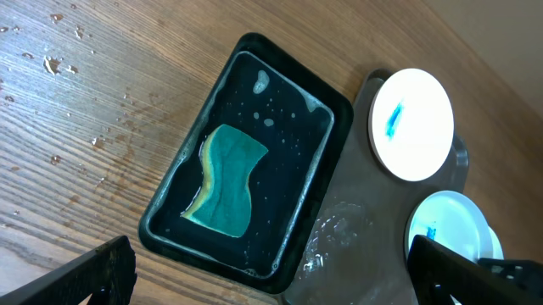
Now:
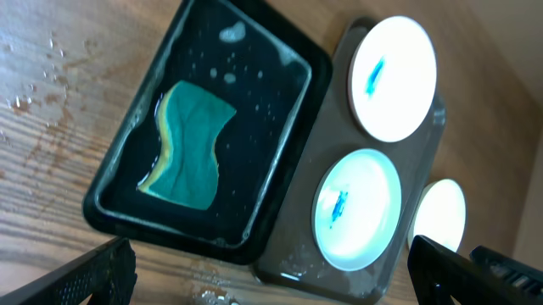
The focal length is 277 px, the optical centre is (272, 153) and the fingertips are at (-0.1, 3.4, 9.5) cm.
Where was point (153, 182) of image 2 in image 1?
[196, 210]
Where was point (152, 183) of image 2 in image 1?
[194, 211]
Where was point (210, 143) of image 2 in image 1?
[245, 177]
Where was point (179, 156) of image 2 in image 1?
[219, 187]
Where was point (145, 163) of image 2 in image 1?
[189, 193]
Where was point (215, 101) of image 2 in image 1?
[251, 141]
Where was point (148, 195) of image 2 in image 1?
[190, 221]
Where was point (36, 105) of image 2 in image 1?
[109, 143]
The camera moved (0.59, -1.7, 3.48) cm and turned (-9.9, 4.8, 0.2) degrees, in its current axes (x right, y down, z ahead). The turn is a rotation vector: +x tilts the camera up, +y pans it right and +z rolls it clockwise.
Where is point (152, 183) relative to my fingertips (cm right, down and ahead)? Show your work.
In image 1: (194, 211)
Lens distortion: small
Corrected for the turn = (194, 211) rotated by (9.9, -4.8, -0.2) degrees = (170, 164)
Shift in y = 164 - 183 = -19 px
Pixels from centre = 164 - 153 = 11 px
Depth = (focal length · move down - pixels from centre · move ahead) / shift = (277 · (-1.7) - 11 · 3.48) / (-19) = (-470.9 - 38.28) / (-19) = -509.18 / (-19) = 26.8 cm
Right of the camera = (x - centre x) · depth / focal length = (152 - 272) · 26.8 / 277 = -11.6 cm
Down from the camera = (y - centre y) · depth / focal length = (183 - 153) · 26.8 / 277 = 2.9 cm
From the fingertips = (right, down, depth) - fingertips = (-11.6, 2.9, 26.8) - (-0.1, 3.4, 9.5) = (-11.5, -0.5, 17.3) cm
Between the fingers? no
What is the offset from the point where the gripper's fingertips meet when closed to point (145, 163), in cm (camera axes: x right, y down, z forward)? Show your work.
In image 1: (189, 193)
Lens distortion: small
Corrected for the turn = (189, 193) rotated by (9.9, -4.8, -0.2) degrees = (164, 146)
Shift in x = 164 - 145 = 19 px
Pixels from centre = 164 - 272 = -108 px
Depth = (focal length · move right - pixels from centre · move ahead) / shift = (277 · 0.59 - (-108) · 3.48) / 19 = (163.43 - (-375.84)) / 19 = 539.27 / 19 = 28.4 cm
Right of the camera = (x - centre x) · depth / focal length = (145 - 272) · 28.4 / 277 = -13.0 cm
Down from the camera = (y - centre y) · depth / focal length = (163 - 153) · 28.4 / 277 = 1.0 cm
From the fingertips = (right, down, depth) - fingertips = (-13.0, 1.0, 28.4) - (-0.1, 3.4, 9.5) = (-12.9, -2.4, 18.9) cm
Between the fingers? no
